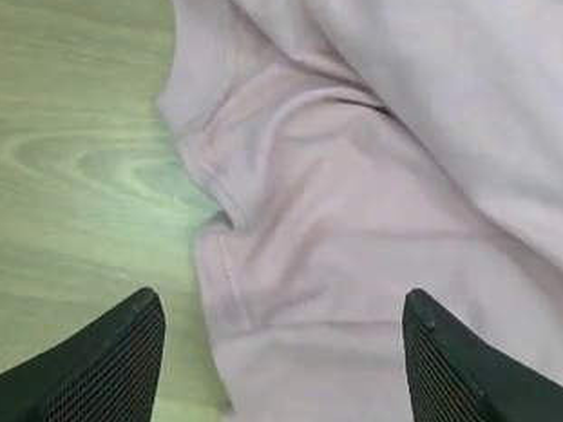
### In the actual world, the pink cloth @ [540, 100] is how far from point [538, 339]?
4.0 in

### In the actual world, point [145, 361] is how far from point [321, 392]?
6.6 in

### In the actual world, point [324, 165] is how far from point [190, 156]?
2.2 in

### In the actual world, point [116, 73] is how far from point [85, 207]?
2.2 in

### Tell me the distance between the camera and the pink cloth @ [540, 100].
11.6 in

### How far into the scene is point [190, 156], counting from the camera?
11.6 in

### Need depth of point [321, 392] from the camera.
11.4 in

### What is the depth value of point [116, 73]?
11.7 in

